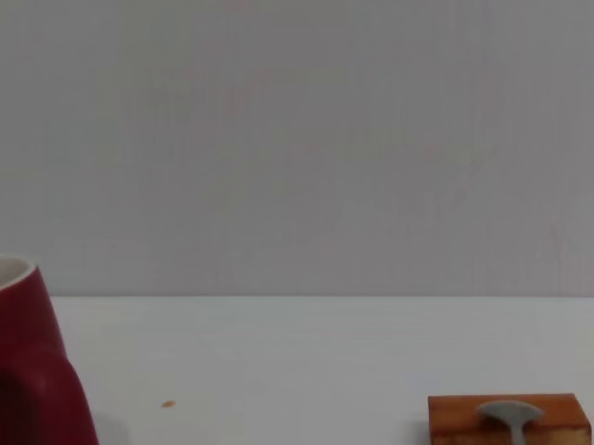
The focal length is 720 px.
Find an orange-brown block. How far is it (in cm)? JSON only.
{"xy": [467, 438], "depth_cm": 28.2}
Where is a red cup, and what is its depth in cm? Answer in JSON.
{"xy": [31, 434], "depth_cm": 21.9}
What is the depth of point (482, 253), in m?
0.47
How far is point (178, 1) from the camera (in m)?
0.45
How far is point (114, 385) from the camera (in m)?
0.37
